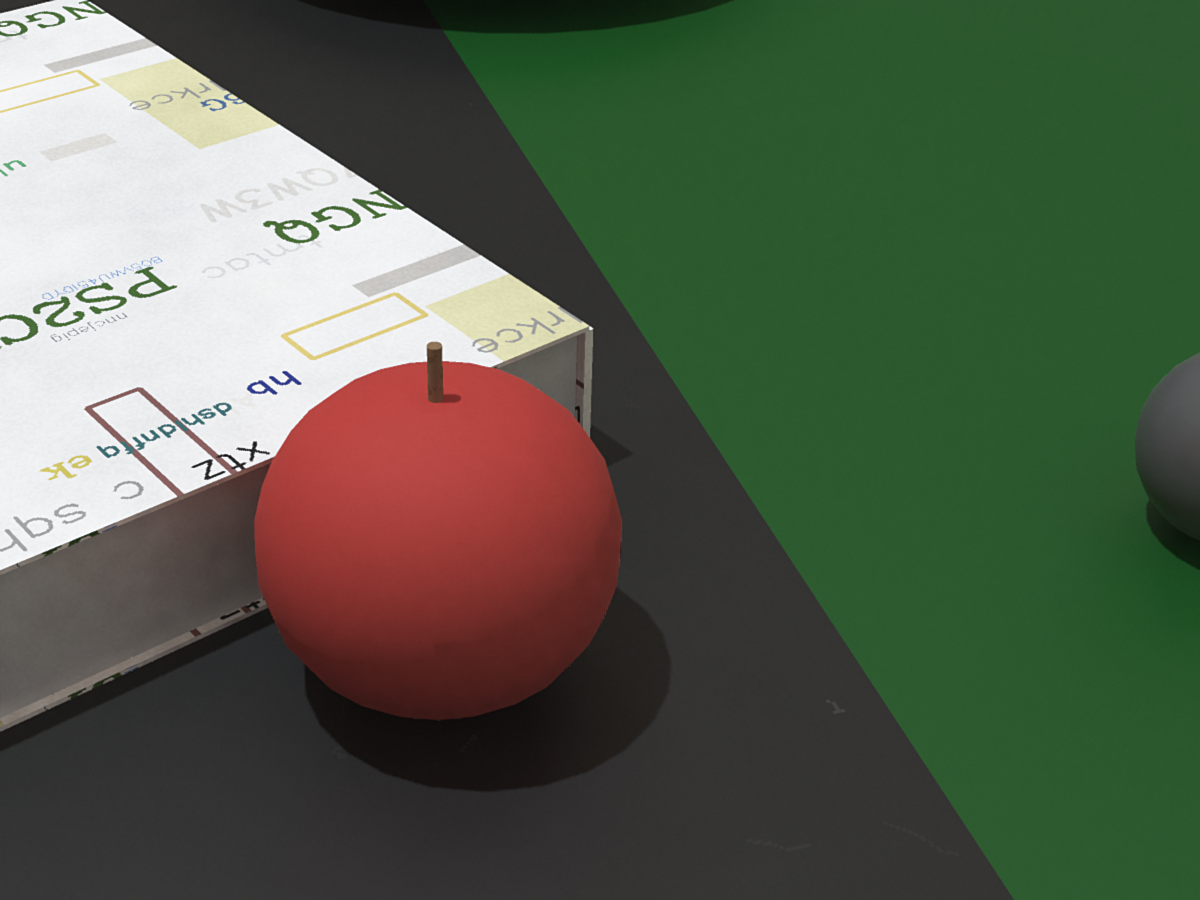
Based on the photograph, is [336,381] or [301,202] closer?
[336,381]

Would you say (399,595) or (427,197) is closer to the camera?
(399,595)

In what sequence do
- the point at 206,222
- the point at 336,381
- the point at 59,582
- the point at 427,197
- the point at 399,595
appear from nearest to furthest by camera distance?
the point at 399,595 → the point at 59,582 → the point at 336,381 → the point at 206,222 → the point at 427,197

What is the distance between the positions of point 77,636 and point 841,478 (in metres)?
0.156

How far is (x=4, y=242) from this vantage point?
1.285 feet

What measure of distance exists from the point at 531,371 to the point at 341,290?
4.3cm

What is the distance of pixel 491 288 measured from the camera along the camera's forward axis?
0.382 meters

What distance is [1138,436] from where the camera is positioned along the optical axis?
14.42 inches

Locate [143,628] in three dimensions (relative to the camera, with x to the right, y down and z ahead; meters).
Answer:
(-0.081, 0.032, 0.333)

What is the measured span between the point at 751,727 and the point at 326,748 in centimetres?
7.3

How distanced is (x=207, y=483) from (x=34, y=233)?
101mm

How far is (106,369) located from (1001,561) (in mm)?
175

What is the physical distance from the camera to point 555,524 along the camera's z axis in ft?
0.976

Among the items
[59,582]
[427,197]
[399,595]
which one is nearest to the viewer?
[399,595]

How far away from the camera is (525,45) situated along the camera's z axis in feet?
1.853

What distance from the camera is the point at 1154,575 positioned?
0.364 m

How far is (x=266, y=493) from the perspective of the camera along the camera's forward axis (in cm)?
30.9

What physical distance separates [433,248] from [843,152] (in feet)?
0.523

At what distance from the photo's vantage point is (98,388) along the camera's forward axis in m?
0.348

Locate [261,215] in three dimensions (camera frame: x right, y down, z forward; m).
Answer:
(-0.073, -0.050, 0.405)

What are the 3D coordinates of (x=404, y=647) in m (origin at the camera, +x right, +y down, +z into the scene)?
(-0.031, 0.031, 0.294)

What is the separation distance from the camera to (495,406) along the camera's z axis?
305 mm

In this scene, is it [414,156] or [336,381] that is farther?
[414,156]
